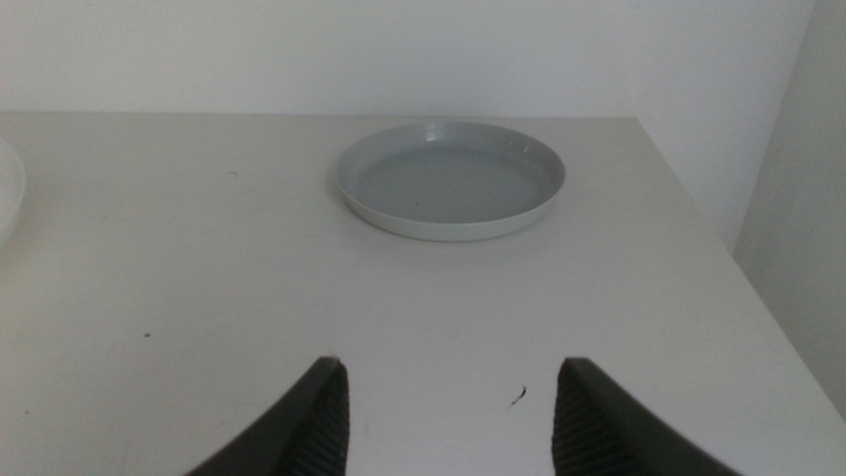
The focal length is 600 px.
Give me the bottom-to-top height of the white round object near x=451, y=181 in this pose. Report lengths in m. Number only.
0.018
